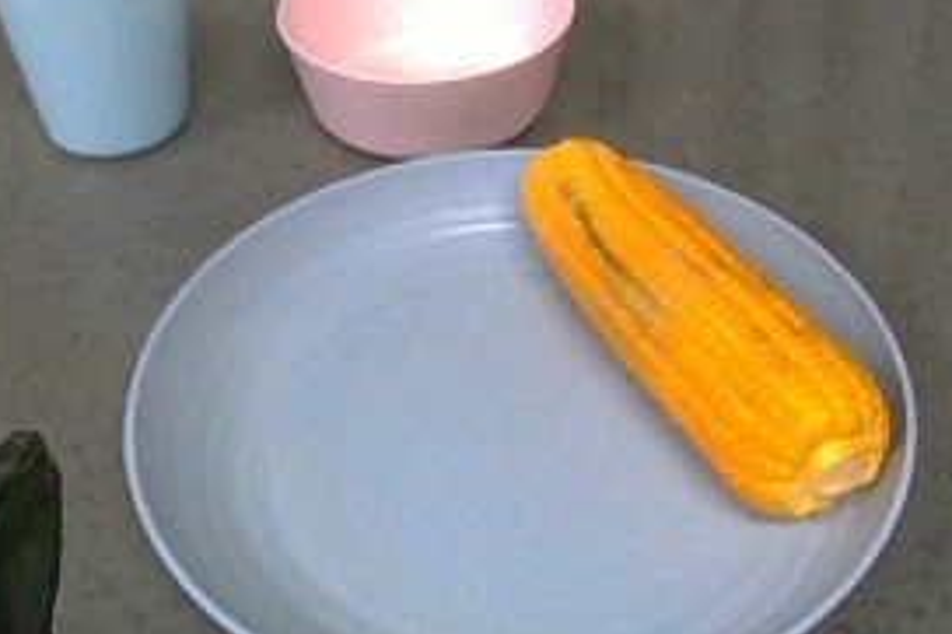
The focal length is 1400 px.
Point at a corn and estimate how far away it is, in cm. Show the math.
Location: (775, 401)
Edges: (642, 383), (754, 271)
Size in the image = √((754 - 642)² + (383 - 271)²) = 158 px
Physical size ≈ 4.6 cm
Distance from the camera = focal length · physical size / size in the image = 1400 · 4.6 / 158 = 40.8 cm
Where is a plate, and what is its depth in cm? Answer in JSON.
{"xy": [400, 471], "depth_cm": 40.8}
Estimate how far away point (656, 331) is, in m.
0.409
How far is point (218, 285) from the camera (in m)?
0.445
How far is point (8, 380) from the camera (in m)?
0.448
